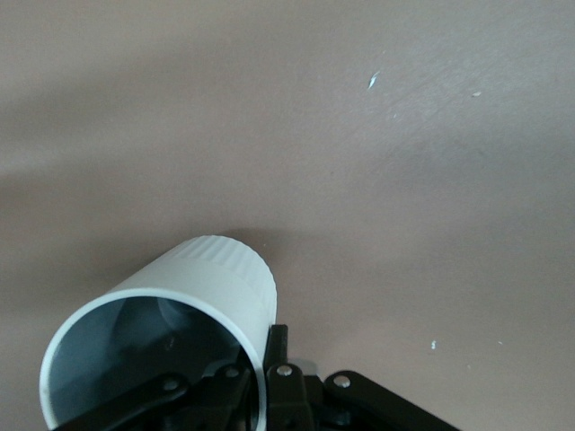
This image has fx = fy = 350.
does the cup located at (201, 286) exceed 8.2 centimetres in distance from the camera -> Yes
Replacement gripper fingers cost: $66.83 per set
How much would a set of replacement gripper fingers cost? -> A set of replacement gripper fingers costs $66.83.
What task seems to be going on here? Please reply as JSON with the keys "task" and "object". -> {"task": "gripping or handling an object", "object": "hollow cup-like cylinder"}
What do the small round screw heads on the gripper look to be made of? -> Shiny metal
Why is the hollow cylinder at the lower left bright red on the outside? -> It isn't red; its outside is white.
